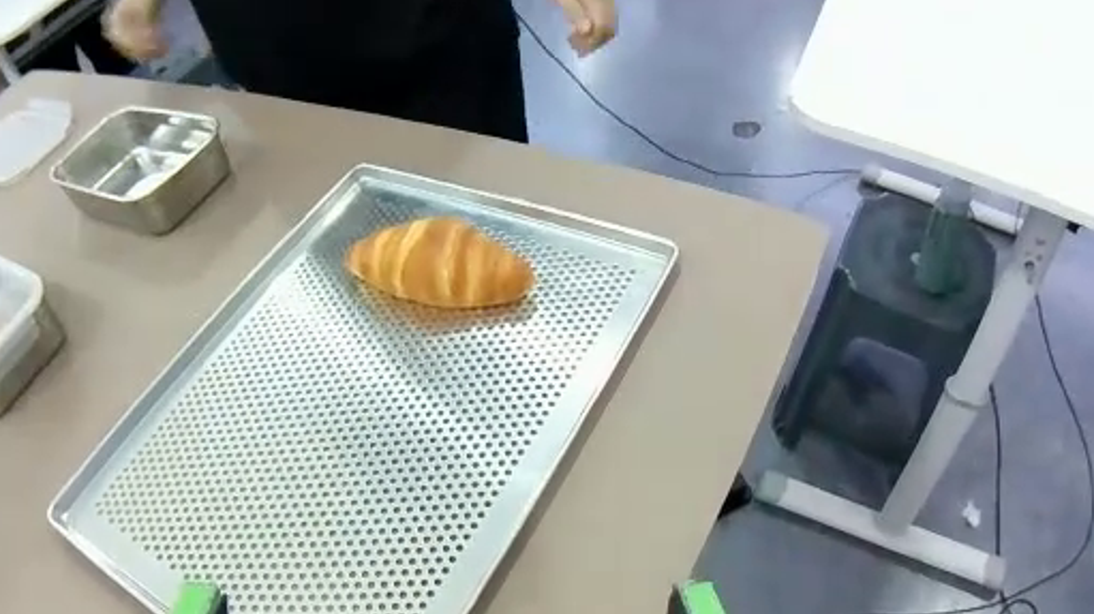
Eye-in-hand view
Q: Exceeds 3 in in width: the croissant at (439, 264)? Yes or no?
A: no
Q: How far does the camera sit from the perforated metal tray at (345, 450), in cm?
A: 50.6 cm
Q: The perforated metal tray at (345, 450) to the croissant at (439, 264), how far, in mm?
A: 145 mm
